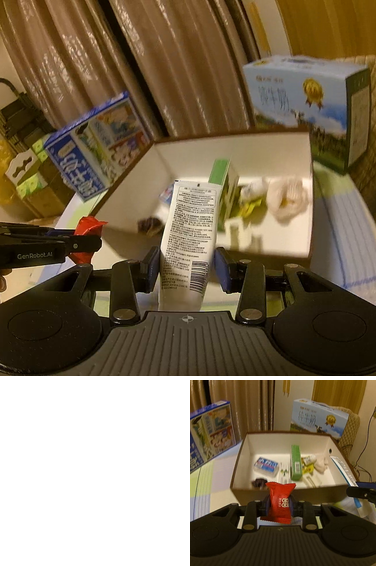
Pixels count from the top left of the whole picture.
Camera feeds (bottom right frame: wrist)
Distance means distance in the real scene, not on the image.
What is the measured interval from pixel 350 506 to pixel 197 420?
638mm

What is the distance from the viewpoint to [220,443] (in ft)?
1.318

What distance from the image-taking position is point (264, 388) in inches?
35.55

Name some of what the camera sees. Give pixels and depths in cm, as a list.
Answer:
- green box (295,463): 34.3 cm
- blue-and-white pack (266,466): 36.8 cm
- brown cardboard box (321,494): 25.6 cm
- light-blue milk case (318,418): 42.7 cm
- blue milk carton box (202,437): 31.1 cm
- red snack packet (279,502): 14.1 cm

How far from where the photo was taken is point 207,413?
269mm

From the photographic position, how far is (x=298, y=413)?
46.6 cm

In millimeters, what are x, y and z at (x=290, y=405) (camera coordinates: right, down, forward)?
(69, -553, 757)

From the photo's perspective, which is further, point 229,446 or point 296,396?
point 296,396

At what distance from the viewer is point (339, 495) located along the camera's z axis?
0.286 metres

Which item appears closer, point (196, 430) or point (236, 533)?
point (236, 533)

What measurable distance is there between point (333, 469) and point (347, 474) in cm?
22.8

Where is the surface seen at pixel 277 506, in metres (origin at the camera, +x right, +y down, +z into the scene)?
(-0.007, 0.046, 0.140)

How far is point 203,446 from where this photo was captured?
33.7 cm

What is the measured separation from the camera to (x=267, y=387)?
93.7 centimetres

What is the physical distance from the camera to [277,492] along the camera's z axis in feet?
0.482

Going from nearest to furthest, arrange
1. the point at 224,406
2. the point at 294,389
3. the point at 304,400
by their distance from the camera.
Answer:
the point at 224,406
the point at 304,400
the point at 294,389

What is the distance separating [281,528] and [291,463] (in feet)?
0.997

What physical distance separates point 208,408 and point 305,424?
1.465 feet
